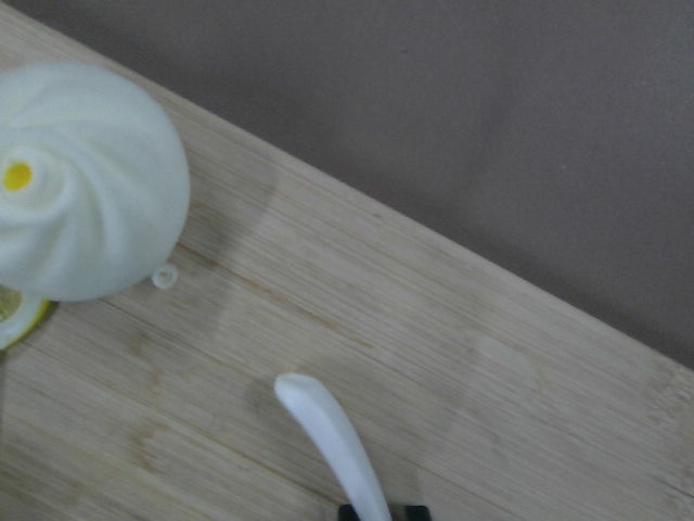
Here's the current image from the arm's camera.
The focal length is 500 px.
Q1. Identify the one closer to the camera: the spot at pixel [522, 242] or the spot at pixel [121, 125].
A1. The spot at pixel [121, 125]

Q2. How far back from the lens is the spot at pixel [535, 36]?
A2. Roughly 15.7 centimeters

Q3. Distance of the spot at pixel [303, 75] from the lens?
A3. Roughly 15.8 centimeters

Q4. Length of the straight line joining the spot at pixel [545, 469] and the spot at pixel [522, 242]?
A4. Roughly 7.0 centimeters

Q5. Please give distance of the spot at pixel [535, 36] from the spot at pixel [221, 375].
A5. Roughly 14.2 centimeters

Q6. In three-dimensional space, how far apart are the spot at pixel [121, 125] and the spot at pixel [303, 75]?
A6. Roughly 6.3 centimeters

